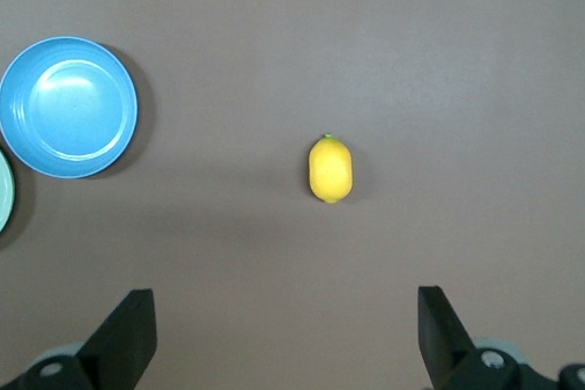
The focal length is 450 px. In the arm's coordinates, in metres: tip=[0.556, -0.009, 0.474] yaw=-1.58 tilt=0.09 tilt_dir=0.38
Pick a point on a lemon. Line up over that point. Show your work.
Lemon: at (331, 168)
Spot straight below the gripper: (317, 166)
Offset right in the picture ~ 0.018 m
Offset up in the picture ~ -0.003 m
Picture right, in the arm's axes = (cos(yaw), sin(yaw)) = (cos(-1.58), sin(-1.58)) = (-0.009, -1.000)
Picture up, in the arm's axes = (-sin(yaw), cos(yaw)) = (1.000, -0.009)
Move = offset right * picture right + offset up * picture up = 0.018 * (-0.009, -1.000) + (-0.003) * (1.000, -0.009) = (-0.003, -0.018) m
New position = tip + move = (0.556, -0.009) + (-0.003, -0.018) = (0.553, -0.027) m
Distance to move = sqrt((-0.003)**2 + (-0.018)**2) = 0.018 m
Lined up already (within 0.02 m)? 0.018 < 0.02, so yes
